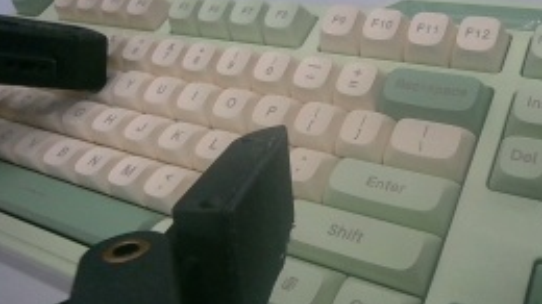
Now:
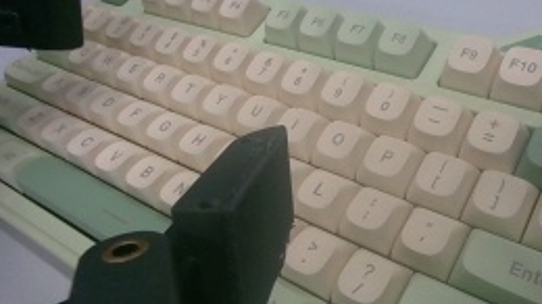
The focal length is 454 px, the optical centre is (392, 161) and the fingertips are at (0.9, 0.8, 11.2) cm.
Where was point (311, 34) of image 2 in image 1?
[208, 19]
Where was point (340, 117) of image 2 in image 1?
[233, 85]
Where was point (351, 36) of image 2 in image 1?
[242, 17]
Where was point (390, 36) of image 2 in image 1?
[275, 13]
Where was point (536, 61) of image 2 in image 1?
[392, 19]
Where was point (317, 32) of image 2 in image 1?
[213, 17]
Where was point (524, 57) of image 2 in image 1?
[382, 16]
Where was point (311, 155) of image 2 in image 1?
[209, 119]
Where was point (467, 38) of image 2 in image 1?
[337, 7]
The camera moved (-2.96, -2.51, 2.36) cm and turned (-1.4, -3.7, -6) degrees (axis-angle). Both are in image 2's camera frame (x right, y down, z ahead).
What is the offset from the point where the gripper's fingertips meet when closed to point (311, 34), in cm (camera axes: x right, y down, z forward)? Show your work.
Match in image 1: (208, 19)
Lens distortion: small
With the camera's turn undone = (208, 19) rotated by (1.4, 3.7, 6) degrees = (256, -7)
Disparity in x = 256 − 311 = -55 px
Pixels from centre = 256 − 392 = -136 px
Depth = (focal length × move right − pixels from centre × move ahead) ÷ disparity = (454 × (-2.96) − (-136) × 2.36) ÷ (-55) = (-1343.84 − (-320.96)) ÷ (-55) = -1022.88 ÷ (-55) = 18.6 cm
Right of the camera = (x − centre x) × depth ÷ focal length = (311 − 392) × 18.6 ÷ 454 = -3.3 cm
Down from the camera = (y − centre y) × depth ÷ focal length = (34 − 161) × 18.6 ÷ 454 = -5.2 cm
From the fingertips = (right, down, depth) − fingertips = (-3.3, -5.2, 18.6) − (0.9, 0.8, 11.2) = (-4.2, -6.0, 7.4) cm
Would the fingertips close on that exact spot? no
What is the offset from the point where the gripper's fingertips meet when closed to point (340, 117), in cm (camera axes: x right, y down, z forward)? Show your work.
Match in image 1: (233, 85)
Lens distortion: small
With the camera's turn undone = (233, 85) rotated by (1.4, 3.7, 6) degrees = (274, 61)
Disparity in x = 274 − 340 = -66 px
Pixels from centre = 274 − 392 = -118 px
Depth = (focal length × move right − pixels from centre × move ahead) ÷ disparity = (454 × (-2.96) − (-118) × 2.36) ÷ (-66) = (-1343.84 − (-278.48)) ÷ (-66) = -1065.36 ÷ (-66) = 16.1 cm
Right of the camera = (x − centre x) × depth ÷ focal length = (340 − 392) × 16.1 ÷ 454 = -1.8 cm
Down from the camera = (y − centre y) × depth ÷ focal length = (117 − 161) × 16.1 ÷ 454 = -1.6 cm
From the fingertips = (right, down, depth) − fingertips = (-1.8, -1.6, 16.1) − (0.9, 0.8, 11.2) = (-2.7, -2.4, 4.9) cm
Would the fingertips close on that exact spot? no
